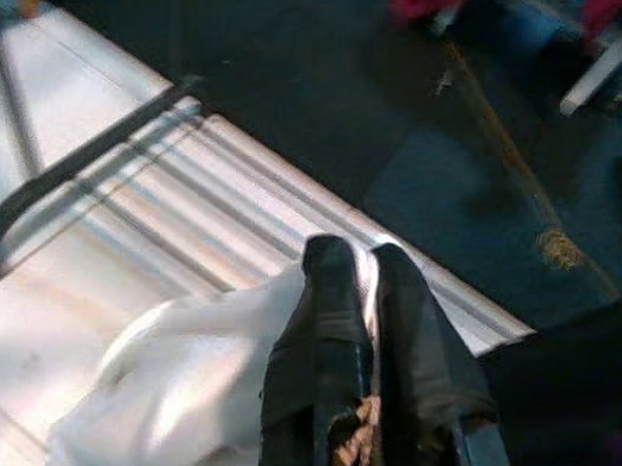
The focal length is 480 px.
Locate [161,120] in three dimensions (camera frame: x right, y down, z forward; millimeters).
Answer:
(-300, -225, 957)

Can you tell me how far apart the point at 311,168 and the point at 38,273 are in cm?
52.2

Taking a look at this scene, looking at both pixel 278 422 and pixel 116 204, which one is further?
pixel 116 204

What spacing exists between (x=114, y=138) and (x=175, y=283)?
255mm

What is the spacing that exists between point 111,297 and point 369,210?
497mm

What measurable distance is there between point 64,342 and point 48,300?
7.1 centimetres

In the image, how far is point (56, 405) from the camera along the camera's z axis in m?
0.656

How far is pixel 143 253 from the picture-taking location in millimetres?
799

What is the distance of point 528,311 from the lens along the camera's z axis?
92.8cm

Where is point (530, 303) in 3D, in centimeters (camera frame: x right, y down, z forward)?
(42.4, 13.5, 94.0)

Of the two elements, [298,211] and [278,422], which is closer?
[278,422]

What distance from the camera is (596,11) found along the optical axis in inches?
41.24

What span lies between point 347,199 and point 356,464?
912mm

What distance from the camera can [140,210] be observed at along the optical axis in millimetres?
839

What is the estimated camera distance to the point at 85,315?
0.724m

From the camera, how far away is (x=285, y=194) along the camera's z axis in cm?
94.3

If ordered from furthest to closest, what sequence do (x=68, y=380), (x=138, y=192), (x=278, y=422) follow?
(x=138, y=192)
(x=68, y=380)
(x=278, y=422)

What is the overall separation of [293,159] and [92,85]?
43.4cm

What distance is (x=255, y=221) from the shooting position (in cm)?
89.1

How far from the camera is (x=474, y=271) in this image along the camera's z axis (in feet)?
3.108

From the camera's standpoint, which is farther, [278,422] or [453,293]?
[453,293]

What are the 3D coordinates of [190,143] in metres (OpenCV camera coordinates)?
(-0.239, -0.177, 0.947)

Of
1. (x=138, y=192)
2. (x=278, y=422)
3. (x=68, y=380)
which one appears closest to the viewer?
(x=278, y=422)
